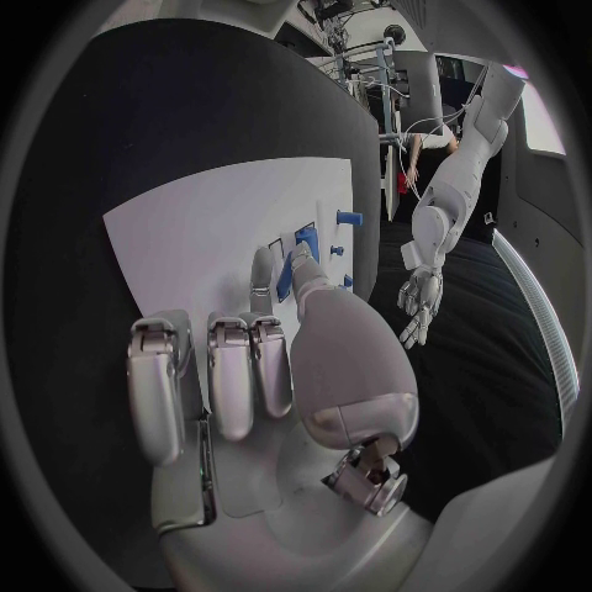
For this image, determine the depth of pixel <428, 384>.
About 65.7 centimeters
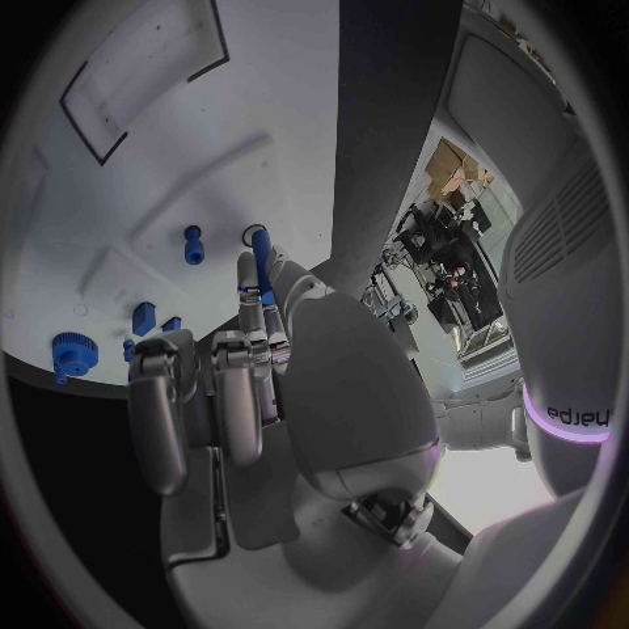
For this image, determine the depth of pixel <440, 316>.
About 224.7 centimeters
